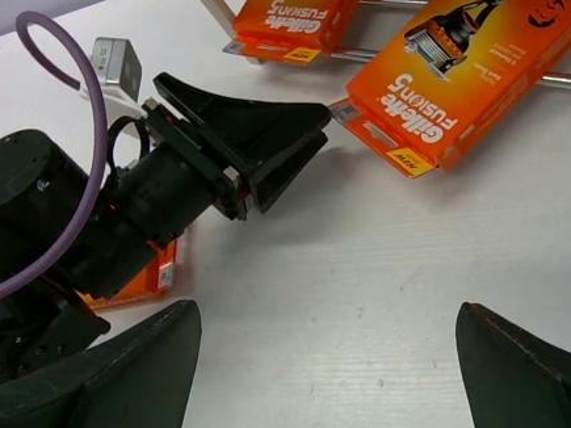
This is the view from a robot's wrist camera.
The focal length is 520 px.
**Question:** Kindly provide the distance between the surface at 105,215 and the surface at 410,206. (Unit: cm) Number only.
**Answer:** 21.4

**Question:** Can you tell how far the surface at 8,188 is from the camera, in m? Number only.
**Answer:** 0.291

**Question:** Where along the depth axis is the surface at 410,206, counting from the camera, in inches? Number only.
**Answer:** 15.3

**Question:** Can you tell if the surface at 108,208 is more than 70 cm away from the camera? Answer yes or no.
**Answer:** no

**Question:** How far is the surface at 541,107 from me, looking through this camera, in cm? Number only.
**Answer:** 37.1

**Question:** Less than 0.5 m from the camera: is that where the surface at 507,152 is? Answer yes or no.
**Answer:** yes

